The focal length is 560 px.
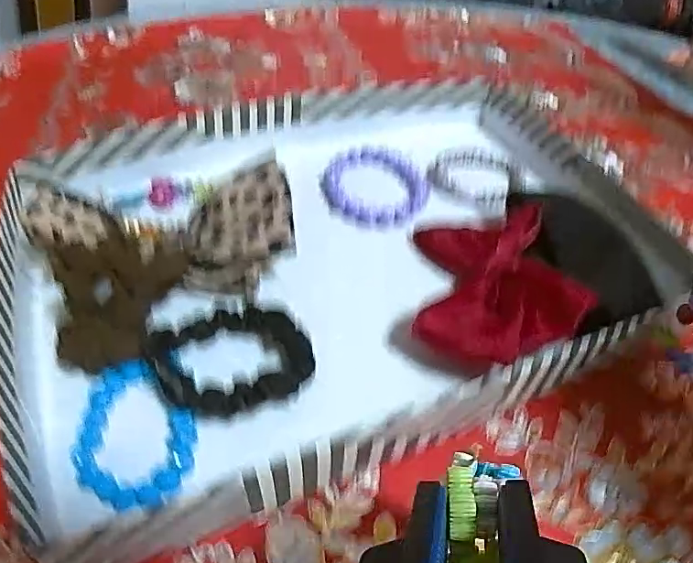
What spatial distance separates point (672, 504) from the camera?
0.195 meters

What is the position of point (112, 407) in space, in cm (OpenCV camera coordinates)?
(-10.0, 4.8, 21.7)

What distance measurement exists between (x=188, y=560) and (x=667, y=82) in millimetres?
694

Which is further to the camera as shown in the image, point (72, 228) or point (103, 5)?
point (103, 5)

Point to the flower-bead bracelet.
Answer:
(471, 515)

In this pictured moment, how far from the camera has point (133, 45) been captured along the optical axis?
0.497 m

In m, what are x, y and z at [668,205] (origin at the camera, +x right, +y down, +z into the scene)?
(0.231, -0.062, 0.361)

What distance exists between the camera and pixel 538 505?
19.7cm

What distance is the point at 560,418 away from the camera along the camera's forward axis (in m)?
0.227

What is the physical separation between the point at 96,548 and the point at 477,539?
0.127 metres

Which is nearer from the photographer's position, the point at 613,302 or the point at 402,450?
the point at 402,450

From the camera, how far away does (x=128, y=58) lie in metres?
0.478

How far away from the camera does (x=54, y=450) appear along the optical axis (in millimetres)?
201

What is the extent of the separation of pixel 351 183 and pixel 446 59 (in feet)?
0.816

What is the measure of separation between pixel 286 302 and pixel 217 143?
0.420 ft

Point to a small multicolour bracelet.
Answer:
(171, 190)

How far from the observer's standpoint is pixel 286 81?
44.6cm

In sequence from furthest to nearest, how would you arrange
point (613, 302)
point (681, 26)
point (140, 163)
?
1. point (681, 26)
2. point (140, 163)
3. point (613, 302)

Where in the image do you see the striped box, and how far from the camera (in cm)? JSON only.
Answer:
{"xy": [385, 443], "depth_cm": 18.9}

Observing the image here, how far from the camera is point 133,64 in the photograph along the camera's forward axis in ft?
1.538
